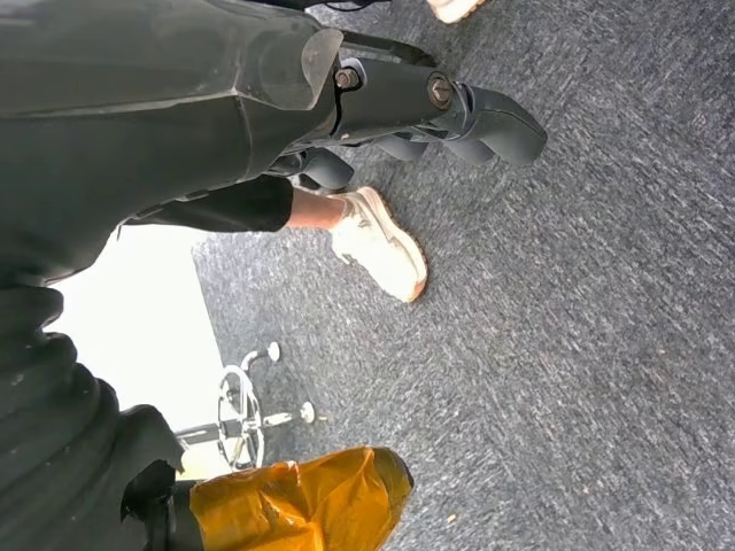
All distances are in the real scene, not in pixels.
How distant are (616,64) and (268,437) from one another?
1167 millimetres

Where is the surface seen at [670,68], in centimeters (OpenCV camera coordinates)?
(34.2, -23.4, 53.2)

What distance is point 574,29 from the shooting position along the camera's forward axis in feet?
2.06

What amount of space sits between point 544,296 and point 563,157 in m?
0.19

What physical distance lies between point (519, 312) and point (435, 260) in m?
0.19

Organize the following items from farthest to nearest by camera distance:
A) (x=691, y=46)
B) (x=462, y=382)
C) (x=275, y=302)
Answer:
(x=275, y=302), (x=462, y=382), (x=691, y=46)

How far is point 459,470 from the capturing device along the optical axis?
2.587ft

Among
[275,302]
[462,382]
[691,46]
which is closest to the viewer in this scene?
[691,46]

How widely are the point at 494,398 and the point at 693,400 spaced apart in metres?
0.28

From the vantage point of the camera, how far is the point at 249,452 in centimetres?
134.7

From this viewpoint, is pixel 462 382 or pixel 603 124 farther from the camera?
pixel 462 382

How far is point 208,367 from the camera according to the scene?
5.341 feet

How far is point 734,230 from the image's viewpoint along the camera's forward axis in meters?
0.48

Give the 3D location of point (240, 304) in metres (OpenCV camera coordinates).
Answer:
(-0.378, 0.089, 1.521)

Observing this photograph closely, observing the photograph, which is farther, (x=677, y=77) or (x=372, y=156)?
(x=372, y=156)

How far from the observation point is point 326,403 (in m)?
1.12

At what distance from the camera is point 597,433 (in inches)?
23.71

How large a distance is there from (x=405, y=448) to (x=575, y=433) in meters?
0.36

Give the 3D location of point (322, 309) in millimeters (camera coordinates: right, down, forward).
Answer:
(-101, 78, 1140)

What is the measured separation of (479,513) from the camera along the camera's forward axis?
0.75 m

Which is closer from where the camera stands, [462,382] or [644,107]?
[644,107]

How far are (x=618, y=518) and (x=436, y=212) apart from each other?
521mm

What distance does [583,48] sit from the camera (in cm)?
61.8
